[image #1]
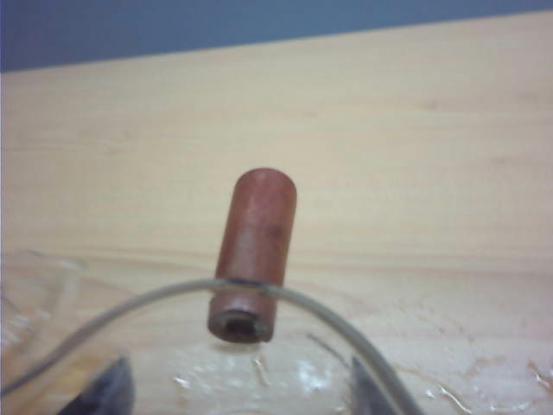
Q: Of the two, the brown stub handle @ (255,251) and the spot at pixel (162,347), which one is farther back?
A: The spot at pixel (162,347).
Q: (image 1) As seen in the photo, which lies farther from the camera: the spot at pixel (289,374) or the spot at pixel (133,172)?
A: The spot at pixel (133,172).
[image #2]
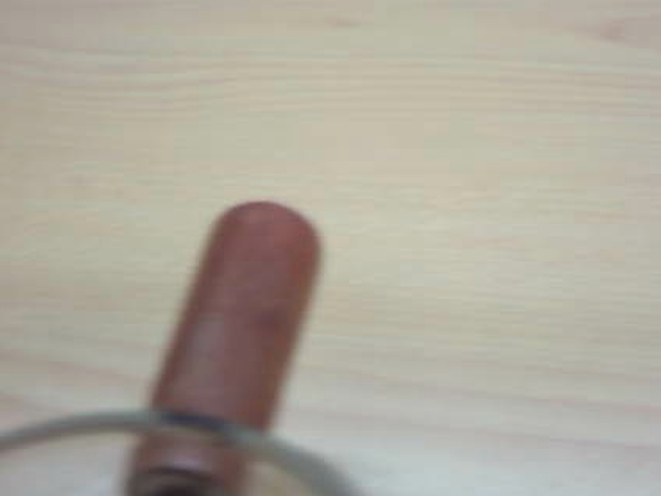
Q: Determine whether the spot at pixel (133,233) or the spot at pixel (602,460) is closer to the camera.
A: The spot at pixel (602,460).
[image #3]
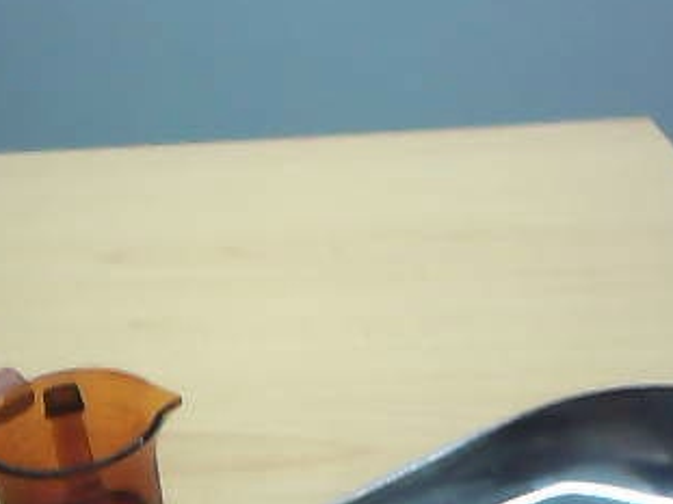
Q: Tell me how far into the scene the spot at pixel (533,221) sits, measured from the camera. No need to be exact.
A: 57 cm.
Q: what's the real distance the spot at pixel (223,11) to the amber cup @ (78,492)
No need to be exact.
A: 146 cm.
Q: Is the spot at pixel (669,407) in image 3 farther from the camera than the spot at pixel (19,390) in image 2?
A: Yes.
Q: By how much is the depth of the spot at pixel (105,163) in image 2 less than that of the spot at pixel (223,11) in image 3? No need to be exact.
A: 146 cm.
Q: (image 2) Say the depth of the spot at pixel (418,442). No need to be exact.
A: 13 cm.
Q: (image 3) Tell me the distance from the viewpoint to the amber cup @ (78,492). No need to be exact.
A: 29 cm.
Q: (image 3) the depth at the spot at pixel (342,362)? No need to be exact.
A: 44 cm.
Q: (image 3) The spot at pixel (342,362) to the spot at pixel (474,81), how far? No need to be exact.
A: 138 cm.
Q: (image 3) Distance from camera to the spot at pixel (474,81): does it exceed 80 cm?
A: Yes.
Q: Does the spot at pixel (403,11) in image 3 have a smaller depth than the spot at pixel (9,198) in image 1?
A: No.
